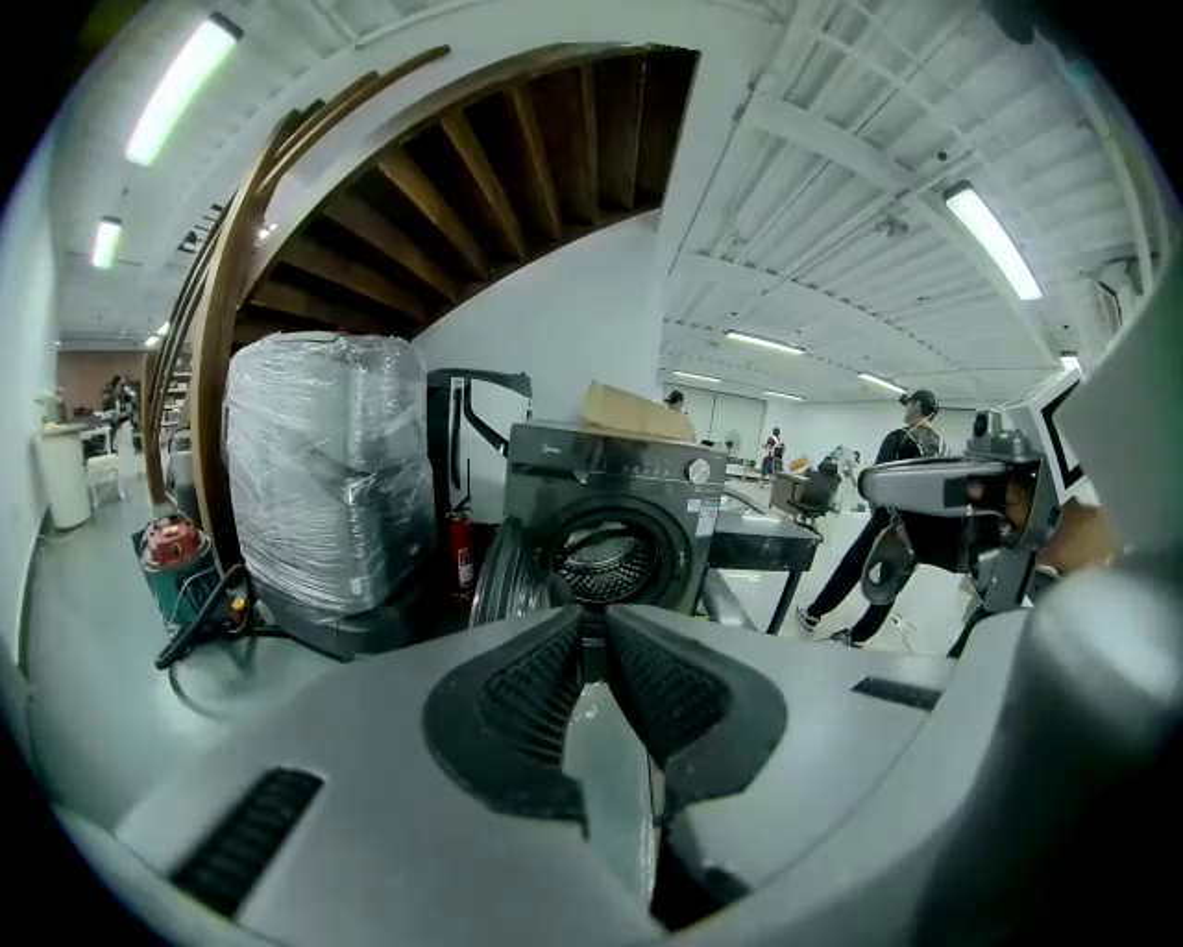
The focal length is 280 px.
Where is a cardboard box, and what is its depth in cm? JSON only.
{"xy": [638, 411], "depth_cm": 132.6}
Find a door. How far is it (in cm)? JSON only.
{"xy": [498, 576], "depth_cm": 32.2}
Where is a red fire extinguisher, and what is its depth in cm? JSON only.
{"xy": [459, 544], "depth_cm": 104.4}
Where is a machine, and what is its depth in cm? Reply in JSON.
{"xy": [612, 498], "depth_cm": 69.0}
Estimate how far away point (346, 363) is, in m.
0.570
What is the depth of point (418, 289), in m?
1.400
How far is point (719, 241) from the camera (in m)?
1.891
